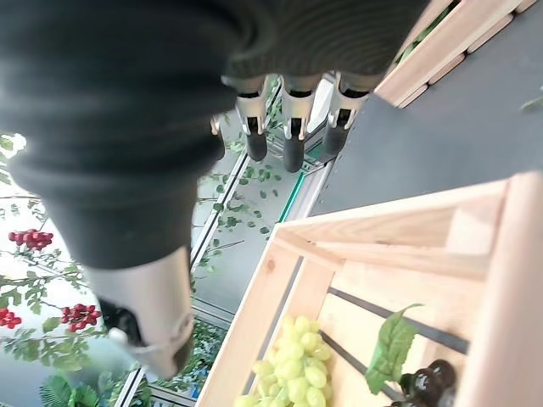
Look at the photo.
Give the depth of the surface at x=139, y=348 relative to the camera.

7.1 centimetres.

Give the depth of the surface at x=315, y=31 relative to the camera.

6.6 centimetres.

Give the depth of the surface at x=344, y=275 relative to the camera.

41.5 centimetres.

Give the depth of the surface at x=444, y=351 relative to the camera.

21.4 centimetres.

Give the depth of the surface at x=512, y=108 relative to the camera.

26.9 centimetres.

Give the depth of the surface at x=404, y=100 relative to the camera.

49.2 centimetres.

